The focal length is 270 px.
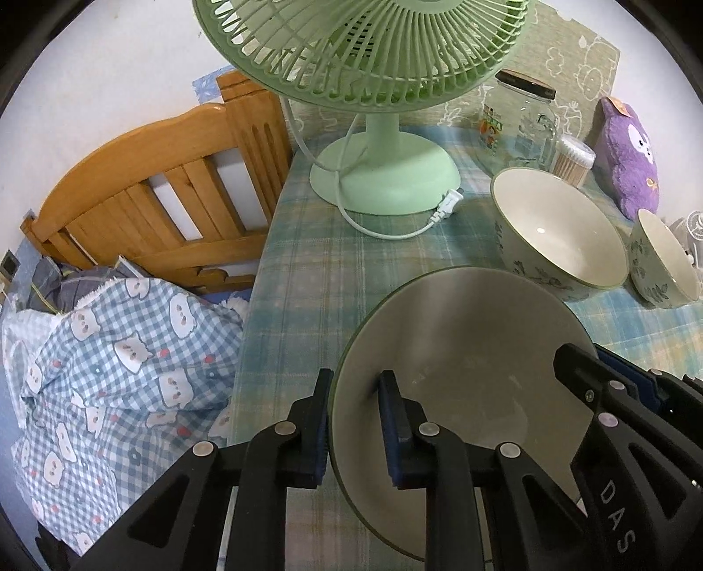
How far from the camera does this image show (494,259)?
21.3 cm

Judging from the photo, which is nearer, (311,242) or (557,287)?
(557,287)

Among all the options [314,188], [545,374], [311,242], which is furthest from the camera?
[314,188]

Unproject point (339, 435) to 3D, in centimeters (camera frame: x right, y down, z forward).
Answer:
(-0.5, 4.5, 8.7)

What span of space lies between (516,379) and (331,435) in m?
0.10

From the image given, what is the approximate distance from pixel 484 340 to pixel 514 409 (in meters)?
0.05

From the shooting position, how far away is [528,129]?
0.642 ft

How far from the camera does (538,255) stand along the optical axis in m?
0.13

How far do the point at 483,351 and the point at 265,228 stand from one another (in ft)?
1.59

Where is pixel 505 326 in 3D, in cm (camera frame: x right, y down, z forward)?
(7.7, 1.0, 12.3)

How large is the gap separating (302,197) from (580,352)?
27.8cm

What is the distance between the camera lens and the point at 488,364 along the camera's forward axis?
0.429ft

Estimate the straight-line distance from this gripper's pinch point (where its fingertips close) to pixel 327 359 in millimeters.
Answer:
52

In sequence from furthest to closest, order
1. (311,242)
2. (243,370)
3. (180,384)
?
(180,384) → (311,242) → (243,370)

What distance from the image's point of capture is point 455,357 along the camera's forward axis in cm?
13.3

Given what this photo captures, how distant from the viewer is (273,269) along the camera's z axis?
0.727 ft

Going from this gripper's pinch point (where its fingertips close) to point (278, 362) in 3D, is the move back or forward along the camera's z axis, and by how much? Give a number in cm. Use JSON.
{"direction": "forward", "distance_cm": 4.9}

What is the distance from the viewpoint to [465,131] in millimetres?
330

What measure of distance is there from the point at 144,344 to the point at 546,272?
657mm

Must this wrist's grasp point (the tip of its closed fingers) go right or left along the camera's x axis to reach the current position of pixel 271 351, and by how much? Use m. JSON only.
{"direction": "left", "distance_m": 0.059}

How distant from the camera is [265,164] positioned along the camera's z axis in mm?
359

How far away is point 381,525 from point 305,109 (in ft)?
1.47

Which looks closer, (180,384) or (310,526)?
(310,526)

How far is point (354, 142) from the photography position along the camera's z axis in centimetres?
27.3

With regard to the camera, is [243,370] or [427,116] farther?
[427,116]

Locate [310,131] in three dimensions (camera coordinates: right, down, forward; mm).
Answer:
(-68, -269, 349)

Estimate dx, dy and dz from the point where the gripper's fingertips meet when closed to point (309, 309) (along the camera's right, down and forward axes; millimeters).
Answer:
(-33, -32, 69)
